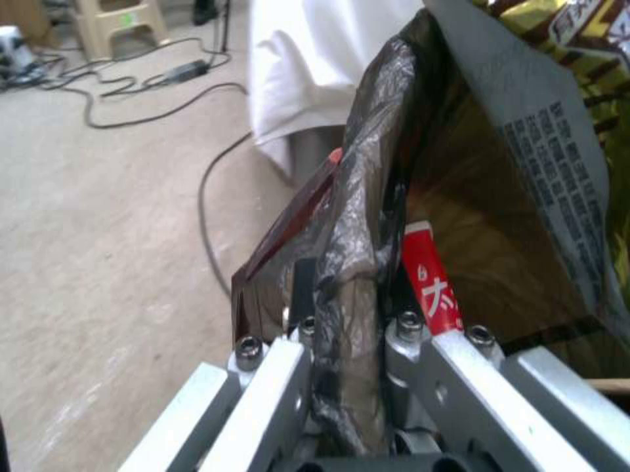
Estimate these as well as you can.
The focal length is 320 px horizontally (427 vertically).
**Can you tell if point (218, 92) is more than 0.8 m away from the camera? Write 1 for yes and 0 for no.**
1

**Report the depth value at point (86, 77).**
1.263 m

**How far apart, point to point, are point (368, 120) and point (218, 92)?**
1.113 m

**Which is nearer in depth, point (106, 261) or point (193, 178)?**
point (106, 261)

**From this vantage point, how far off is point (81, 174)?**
0.859 m

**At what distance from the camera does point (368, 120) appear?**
0.133 m

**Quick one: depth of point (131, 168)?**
0.858 m

